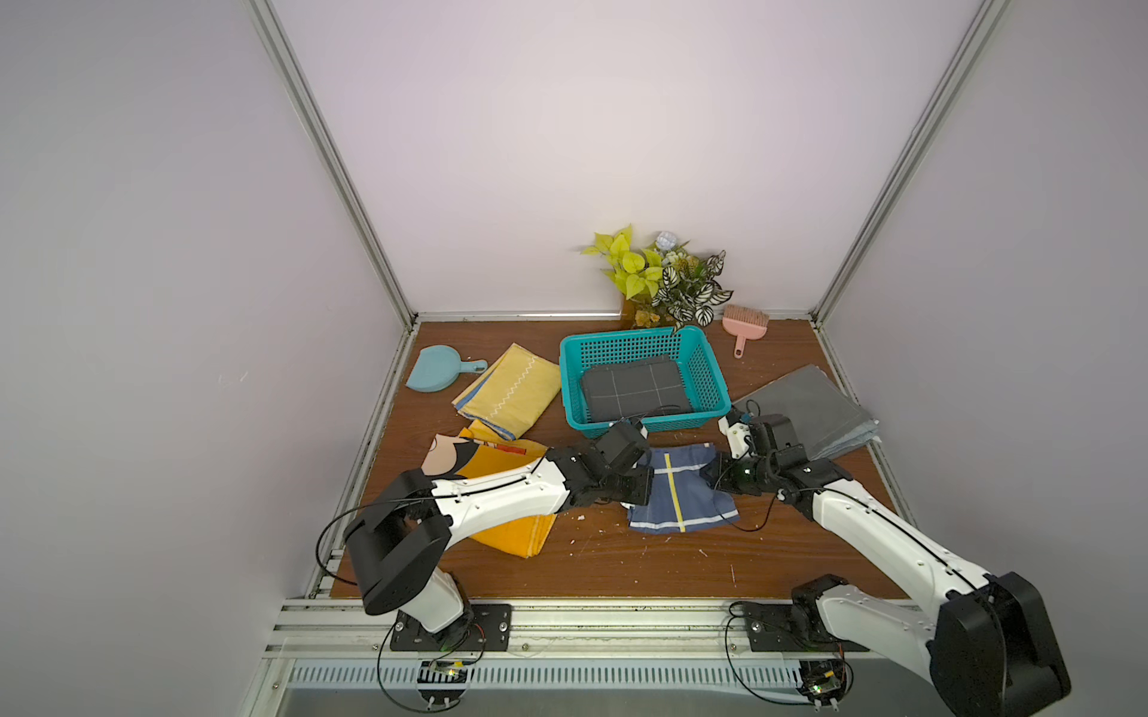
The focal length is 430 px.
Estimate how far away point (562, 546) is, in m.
0.842
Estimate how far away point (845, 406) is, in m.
1.021
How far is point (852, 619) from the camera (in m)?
0.578
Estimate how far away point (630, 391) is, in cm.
104.3
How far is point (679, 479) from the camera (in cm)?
86.0
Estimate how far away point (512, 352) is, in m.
1.133
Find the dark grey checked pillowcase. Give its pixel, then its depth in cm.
(651, 386), 106.2 cm
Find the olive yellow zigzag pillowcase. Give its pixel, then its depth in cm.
(507, 397), 105.1 cm
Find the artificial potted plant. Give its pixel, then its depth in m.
(653, 297), 0.926 m
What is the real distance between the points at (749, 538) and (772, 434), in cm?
31.6
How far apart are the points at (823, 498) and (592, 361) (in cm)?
63.0
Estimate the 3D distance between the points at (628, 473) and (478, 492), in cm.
26.9
